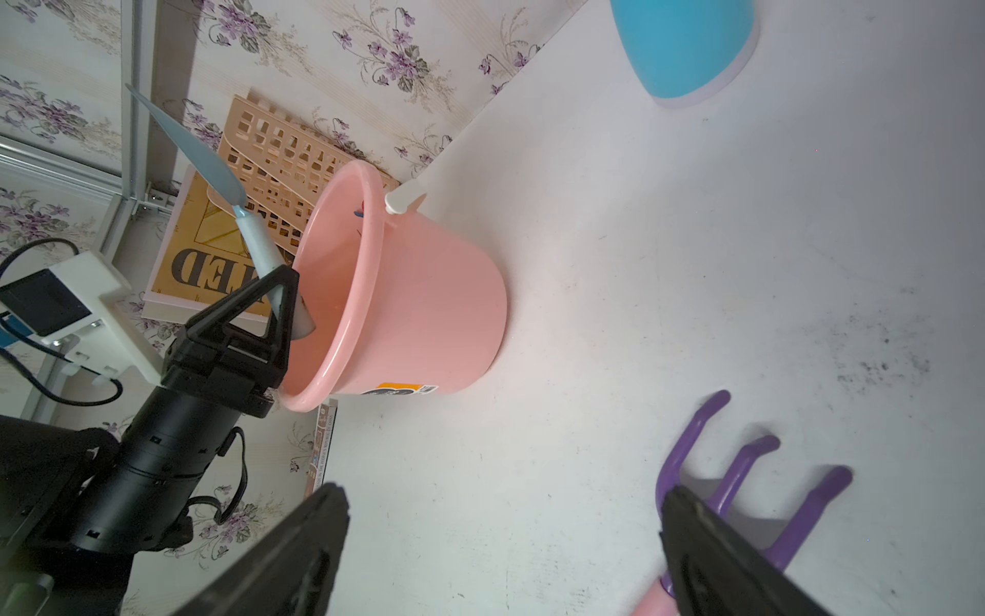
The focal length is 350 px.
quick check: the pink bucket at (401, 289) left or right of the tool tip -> Left
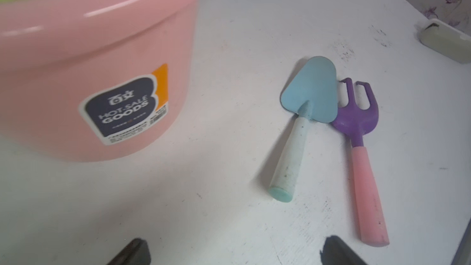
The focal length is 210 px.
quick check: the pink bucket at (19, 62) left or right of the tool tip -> Left
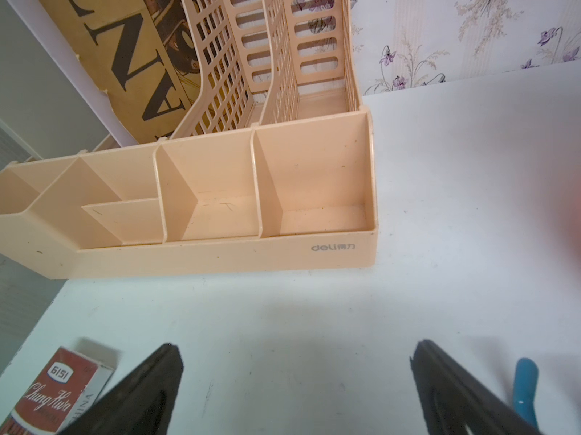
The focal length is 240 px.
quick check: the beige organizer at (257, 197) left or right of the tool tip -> Left
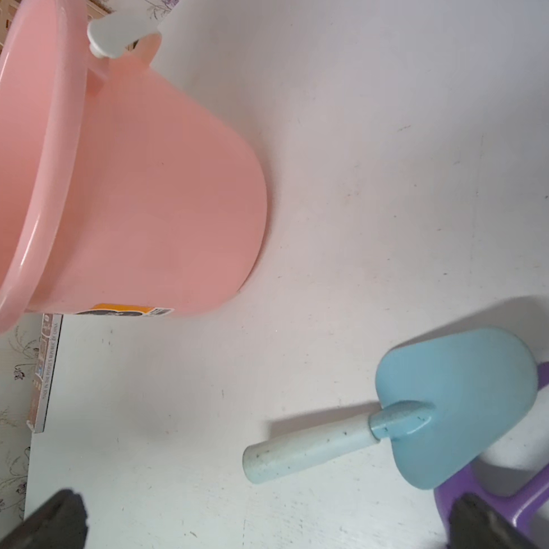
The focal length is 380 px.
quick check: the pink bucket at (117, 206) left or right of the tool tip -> Left
